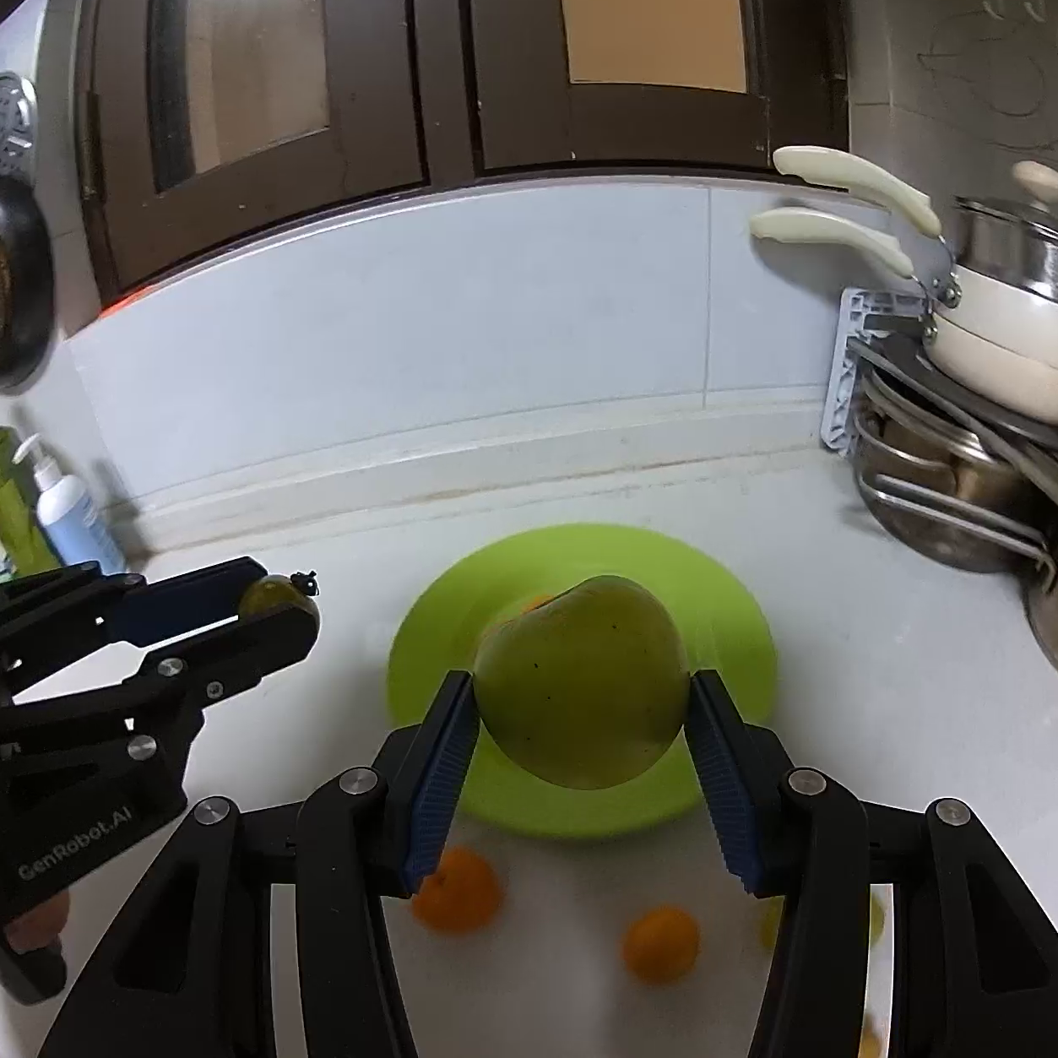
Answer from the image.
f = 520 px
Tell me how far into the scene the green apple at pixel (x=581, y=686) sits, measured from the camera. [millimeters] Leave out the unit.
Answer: 98
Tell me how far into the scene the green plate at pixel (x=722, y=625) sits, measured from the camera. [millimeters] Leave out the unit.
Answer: 300
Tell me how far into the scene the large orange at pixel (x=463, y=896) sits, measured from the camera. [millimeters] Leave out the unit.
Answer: 173
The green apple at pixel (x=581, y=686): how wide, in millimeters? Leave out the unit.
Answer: 46
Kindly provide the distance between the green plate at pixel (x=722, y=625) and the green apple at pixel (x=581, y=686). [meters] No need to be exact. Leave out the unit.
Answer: 0.22
